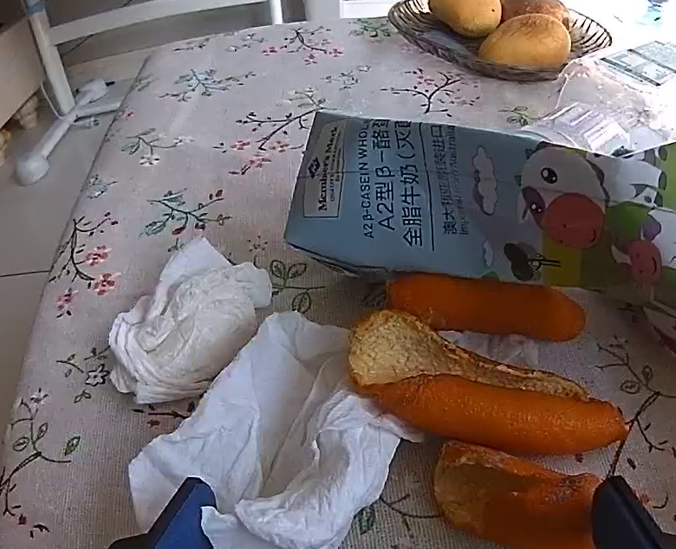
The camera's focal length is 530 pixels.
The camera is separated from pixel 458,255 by 13 cm.
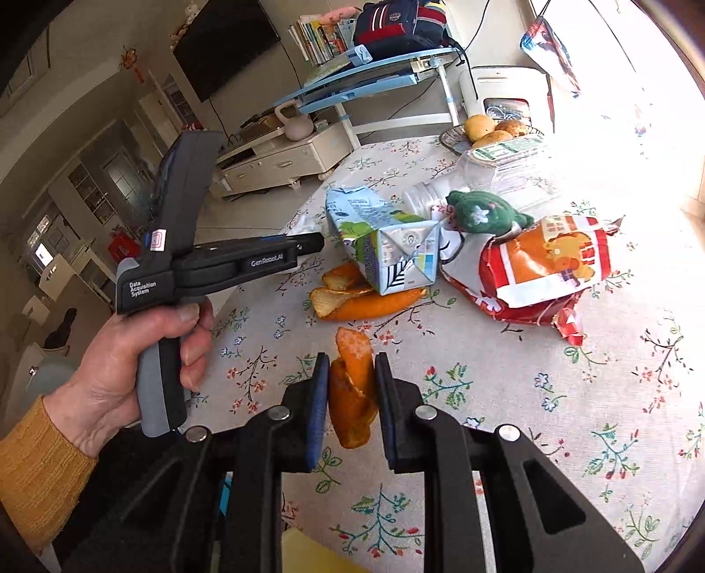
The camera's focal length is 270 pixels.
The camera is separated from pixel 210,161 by 13 cm.
